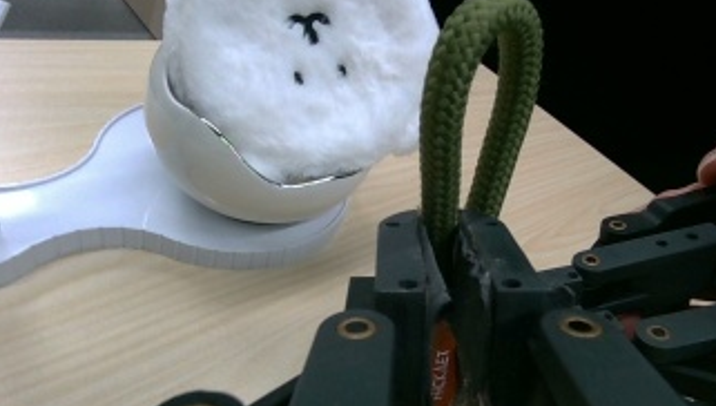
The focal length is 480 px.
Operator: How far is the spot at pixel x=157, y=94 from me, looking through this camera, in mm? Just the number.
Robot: 249
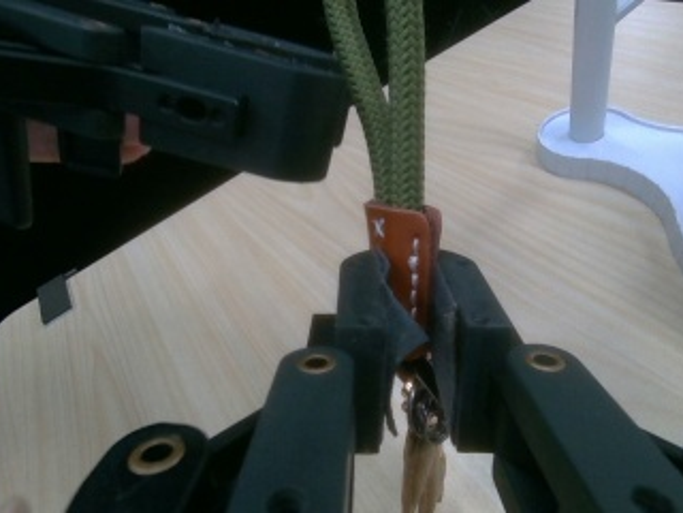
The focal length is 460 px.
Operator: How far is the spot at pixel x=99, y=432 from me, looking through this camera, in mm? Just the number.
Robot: 248
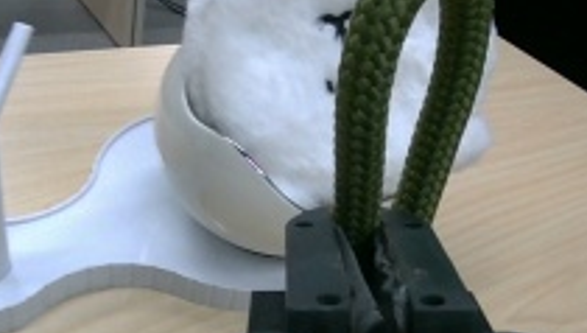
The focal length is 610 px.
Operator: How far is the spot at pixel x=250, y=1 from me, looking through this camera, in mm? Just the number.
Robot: 256
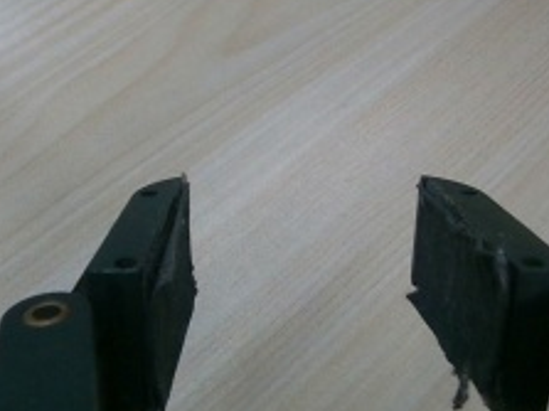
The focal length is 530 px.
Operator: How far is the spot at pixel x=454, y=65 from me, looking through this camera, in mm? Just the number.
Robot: 205
